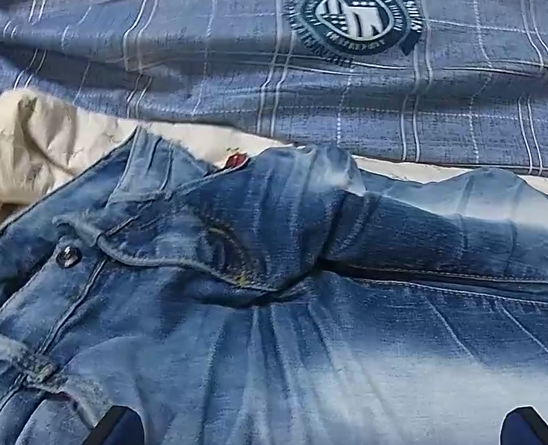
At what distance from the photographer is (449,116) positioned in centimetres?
44.5

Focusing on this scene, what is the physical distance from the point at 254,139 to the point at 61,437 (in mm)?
360

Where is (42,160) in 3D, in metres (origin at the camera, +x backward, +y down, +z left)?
(-0.339, -0.063, 0.210)

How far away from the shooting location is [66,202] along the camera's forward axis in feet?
0.951

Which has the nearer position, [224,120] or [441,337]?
[441,337]

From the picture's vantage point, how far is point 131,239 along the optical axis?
0.752 ft

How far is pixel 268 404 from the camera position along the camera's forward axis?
17.2 cm

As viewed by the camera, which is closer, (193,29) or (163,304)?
(163,304)

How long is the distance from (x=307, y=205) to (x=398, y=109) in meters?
0.267

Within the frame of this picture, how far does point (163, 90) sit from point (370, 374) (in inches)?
14.56

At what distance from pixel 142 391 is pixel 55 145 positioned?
276mm

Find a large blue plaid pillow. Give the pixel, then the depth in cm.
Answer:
[322, 11], 42.9 cm

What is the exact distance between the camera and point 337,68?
0.429 metres

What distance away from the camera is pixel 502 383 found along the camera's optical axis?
0.187 meters

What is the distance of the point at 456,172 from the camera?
0.423 m

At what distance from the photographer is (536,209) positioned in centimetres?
31.1

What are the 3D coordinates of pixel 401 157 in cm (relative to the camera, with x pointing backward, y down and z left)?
(-43.4, -7.2, -13.5)

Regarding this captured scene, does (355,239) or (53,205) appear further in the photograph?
(53,205)
